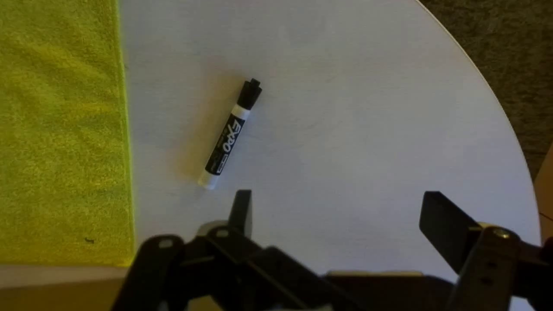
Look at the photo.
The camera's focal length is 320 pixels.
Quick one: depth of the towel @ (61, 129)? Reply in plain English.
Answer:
Roughly 30.0cm from the viewpoint.
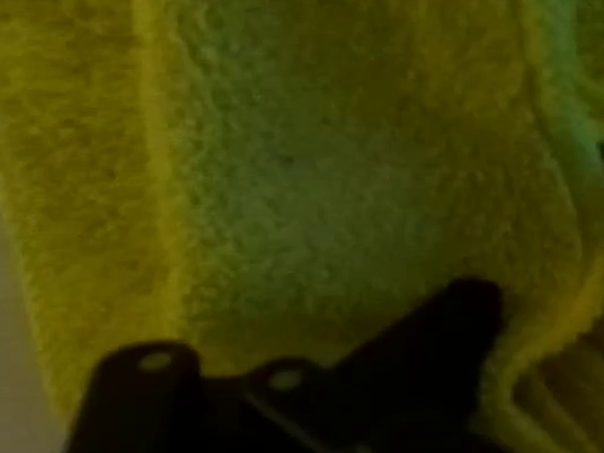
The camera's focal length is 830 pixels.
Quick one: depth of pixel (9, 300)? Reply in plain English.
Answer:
Roughly 17.6cm from the viewpoint.
